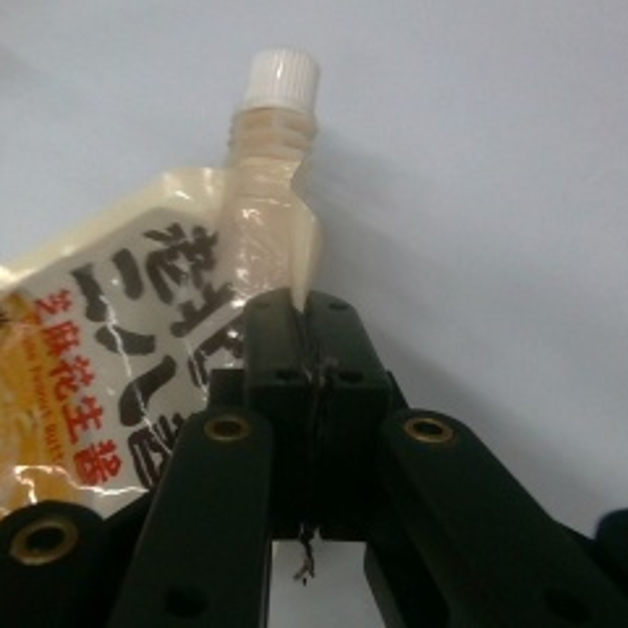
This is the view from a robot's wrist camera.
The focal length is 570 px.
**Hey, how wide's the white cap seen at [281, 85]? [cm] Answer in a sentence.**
To fit around the white cap seen at [281, 85], the fingers should spread 1.6 cm.

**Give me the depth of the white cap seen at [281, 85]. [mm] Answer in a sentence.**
The white cap seen at [281, 85] lies at roughly 128 mm from the camera.

